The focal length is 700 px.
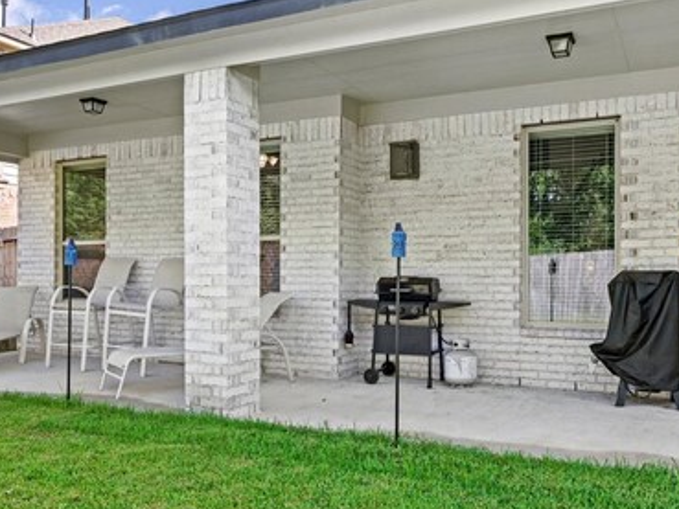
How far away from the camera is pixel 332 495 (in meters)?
3.13

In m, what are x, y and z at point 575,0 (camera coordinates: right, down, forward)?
(1.26, -1.35, 3.77)

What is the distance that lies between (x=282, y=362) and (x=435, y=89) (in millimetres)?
3100

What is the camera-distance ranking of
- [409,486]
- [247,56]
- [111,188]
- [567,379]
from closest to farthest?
[409,486] < [247,56] < [567,379] < [111,188]

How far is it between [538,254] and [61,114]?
5239mm

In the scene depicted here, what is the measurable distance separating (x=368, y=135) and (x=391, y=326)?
2025 mm

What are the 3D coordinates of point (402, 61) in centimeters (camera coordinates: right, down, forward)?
(51, -154, 570)

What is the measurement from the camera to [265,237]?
7600 millimetres

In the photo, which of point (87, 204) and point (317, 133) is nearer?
point (317, 133)

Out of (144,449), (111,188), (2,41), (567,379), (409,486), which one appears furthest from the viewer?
(2,41)

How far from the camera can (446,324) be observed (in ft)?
21.9

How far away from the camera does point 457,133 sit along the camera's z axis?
6695mm

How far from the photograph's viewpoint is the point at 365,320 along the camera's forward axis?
7030 millimetres

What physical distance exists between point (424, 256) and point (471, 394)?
1.56 meters

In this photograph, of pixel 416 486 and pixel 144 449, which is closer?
pixel 416 486

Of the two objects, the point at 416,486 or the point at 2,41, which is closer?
the point at 416,486

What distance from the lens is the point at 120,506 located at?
3.04 metres

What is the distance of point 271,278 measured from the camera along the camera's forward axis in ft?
24.9

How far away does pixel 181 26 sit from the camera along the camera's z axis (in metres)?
4.81

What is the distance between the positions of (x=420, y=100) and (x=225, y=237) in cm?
294

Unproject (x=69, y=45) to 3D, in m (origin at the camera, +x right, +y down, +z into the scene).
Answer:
(-1.96, -1.52, 5.32)

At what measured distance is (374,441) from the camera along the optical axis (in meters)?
4.06

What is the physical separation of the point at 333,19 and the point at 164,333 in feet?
15.5
